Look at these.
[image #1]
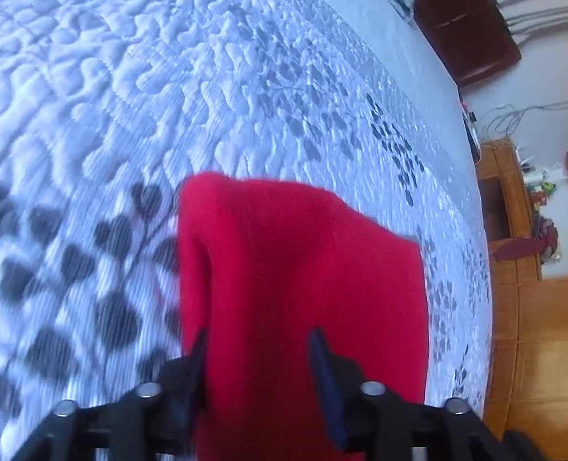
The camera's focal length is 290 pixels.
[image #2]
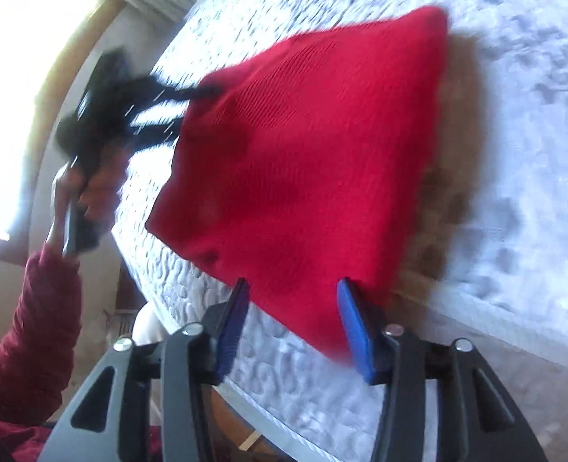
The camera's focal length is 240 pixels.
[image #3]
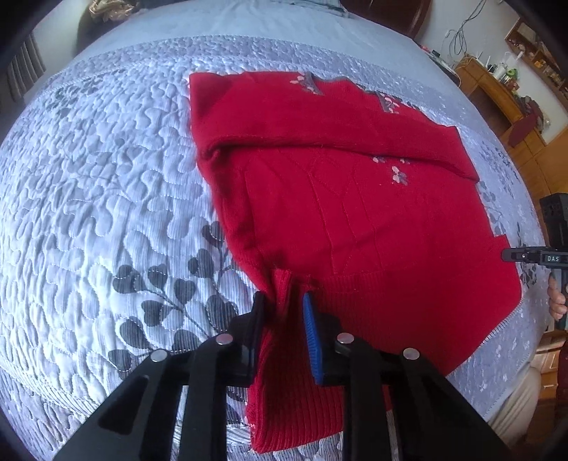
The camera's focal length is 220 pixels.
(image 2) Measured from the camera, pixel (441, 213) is 12.2 cm away.
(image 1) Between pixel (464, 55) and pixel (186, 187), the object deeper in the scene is pixel (464, 55).
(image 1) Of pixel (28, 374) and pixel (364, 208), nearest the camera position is pixel (28, 374).
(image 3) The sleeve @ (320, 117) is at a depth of 23.9 cm.
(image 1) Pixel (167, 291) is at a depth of 13.0 cm.
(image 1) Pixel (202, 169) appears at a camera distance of 16.5 cm.
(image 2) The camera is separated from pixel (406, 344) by 6.4 cm.
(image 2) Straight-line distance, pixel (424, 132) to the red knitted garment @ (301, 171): 7.9 cm.
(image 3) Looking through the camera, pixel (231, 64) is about 27.1 cm away.
